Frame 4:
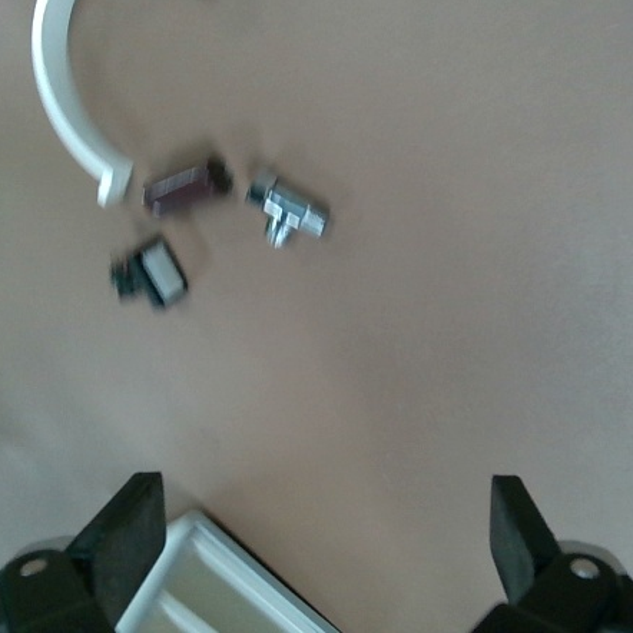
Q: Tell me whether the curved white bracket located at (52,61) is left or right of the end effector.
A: Left.
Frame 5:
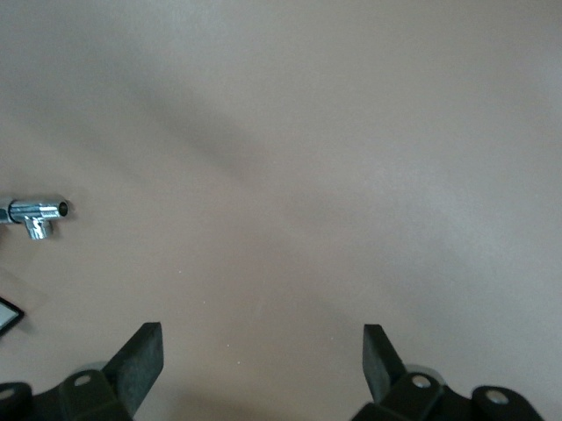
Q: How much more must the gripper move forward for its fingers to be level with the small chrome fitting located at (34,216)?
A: 15.9 cm.
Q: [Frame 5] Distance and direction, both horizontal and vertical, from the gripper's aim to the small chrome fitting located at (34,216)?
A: Left 22.6 cm, then up 4.7 cm.
